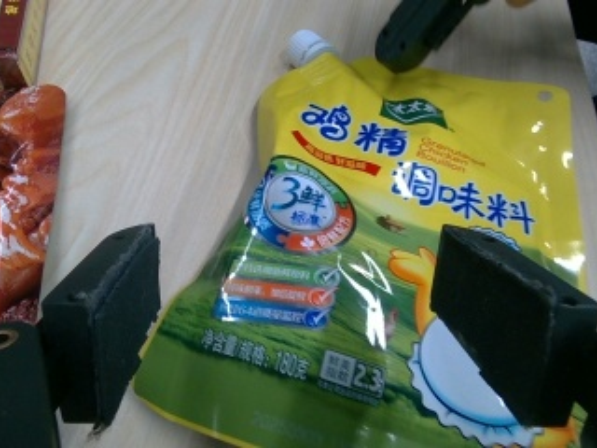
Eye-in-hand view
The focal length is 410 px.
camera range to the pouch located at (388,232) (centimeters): 14.9
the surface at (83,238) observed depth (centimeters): 14.8
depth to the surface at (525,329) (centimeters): 7.4
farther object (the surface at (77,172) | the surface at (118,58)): surface at (118,58)
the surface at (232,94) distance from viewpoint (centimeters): 20.4
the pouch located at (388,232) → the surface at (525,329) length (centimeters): 7.7
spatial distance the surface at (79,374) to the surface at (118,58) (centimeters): 19.1
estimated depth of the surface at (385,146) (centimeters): 17.5
